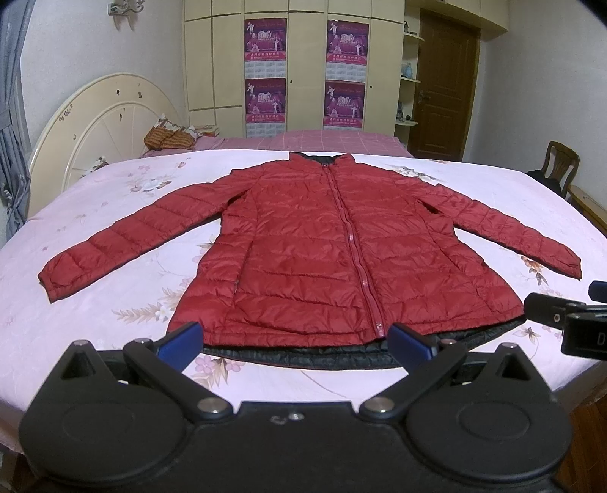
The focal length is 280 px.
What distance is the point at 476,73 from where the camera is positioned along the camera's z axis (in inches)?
93.26

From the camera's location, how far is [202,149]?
5.974 feet

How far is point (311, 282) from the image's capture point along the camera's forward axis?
354mm

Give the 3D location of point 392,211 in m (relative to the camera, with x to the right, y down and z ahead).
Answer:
(0.183, -0.085, 0.519)

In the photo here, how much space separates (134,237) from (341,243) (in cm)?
34.8

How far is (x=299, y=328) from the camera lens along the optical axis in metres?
0.295

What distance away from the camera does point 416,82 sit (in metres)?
2.369

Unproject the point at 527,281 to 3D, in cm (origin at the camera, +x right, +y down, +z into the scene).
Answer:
(39.5, 4.4, 36.2)

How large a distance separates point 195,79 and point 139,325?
266.3 centimetres

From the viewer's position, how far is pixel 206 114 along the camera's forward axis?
2.381 m

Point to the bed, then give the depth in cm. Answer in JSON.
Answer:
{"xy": [113, 302], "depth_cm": 30.4}

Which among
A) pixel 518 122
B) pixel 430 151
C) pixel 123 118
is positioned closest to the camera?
pixel 123 118

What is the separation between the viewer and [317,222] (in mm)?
486

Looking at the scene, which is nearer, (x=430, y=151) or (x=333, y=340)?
(x=333, y=340)

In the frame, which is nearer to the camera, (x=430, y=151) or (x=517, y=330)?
(x=517, y=330)

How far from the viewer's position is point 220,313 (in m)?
0.315

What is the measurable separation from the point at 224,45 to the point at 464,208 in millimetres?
2521

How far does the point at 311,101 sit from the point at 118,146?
1.790 metres
